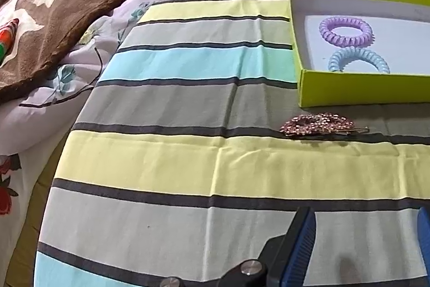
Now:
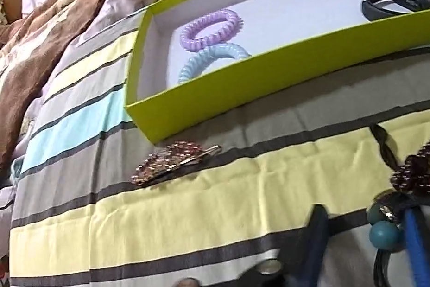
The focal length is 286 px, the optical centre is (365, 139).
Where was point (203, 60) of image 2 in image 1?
[346, 56]
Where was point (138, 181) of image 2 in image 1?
[288, 133]
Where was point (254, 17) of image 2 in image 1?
[379, 35]
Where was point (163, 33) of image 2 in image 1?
[296, 15]
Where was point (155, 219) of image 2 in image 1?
[305, 167]
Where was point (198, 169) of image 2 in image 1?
[348, 139]
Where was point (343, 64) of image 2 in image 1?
out of view
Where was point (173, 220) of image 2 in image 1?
[325, 173]
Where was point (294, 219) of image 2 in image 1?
[423, 193]
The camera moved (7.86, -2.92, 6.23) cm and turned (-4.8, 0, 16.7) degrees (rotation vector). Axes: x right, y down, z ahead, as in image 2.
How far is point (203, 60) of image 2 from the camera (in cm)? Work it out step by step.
Same point in image 1: (346, 56)
Lens distortion: too large to triangulate
Estimated depth ≈ 17.8 cm
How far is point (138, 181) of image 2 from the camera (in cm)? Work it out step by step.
Same point in image 1: (288, 133)
Lens distortion: too large to triangulate
Estimated depth ≈ 12.6 cm
